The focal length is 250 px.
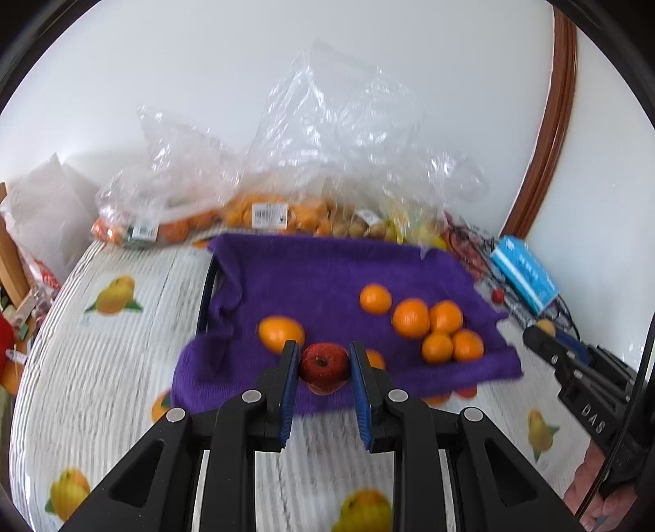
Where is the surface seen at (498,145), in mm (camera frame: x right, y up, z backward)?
(421, 334, -424)

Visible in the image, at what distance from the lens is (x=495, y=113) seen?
368 millimetres

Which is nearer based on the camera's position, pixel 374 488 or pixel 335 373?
pixel 335 373

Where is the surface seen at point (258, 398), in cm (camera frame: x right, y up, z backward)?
(-2.1, -3.7, -7.4)

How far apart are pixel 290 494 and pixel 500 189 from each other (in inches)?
29.21

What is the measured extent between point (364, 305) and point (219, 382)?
171mm

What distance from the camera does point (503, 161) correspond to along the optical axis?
17.91 inches

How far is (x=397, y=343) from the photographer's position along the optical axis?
0.26 m

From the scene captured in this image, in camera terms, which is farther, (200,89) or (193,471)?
(200,89)

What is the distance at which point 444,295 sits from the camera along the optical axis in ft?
1.09

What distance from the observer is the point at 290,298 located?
0.28 meters

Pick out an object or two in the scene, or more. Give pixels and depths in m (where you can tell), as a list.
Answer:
- purple towel (310, 278): 0.308 m
- red apple (325, 367): 0.106 m
- fruit-print tablecloth (102, 368)

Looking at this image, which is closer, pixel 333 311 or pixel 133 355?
pixel 133 355

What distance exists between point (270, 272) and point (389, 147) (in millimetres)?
201

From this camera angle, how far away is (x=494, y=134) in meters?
0.41

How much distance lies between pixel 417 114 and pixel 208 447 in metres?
0.52

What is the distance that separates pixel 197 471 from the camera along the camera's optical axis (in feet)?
0.18

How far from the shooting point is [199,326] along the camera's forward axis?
0.19m
